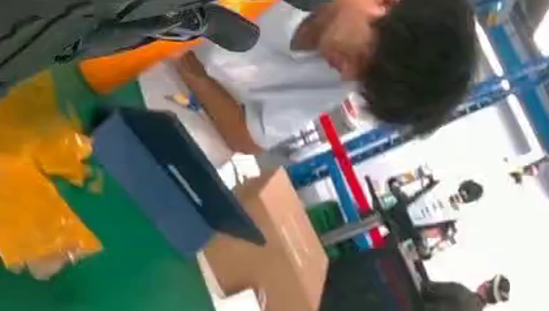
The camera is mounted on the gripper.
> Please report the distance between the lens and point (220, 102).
about 127 cm
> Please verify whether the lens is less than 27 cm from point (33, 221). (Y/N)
N
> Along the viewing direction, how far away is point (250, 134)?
about 128 cm
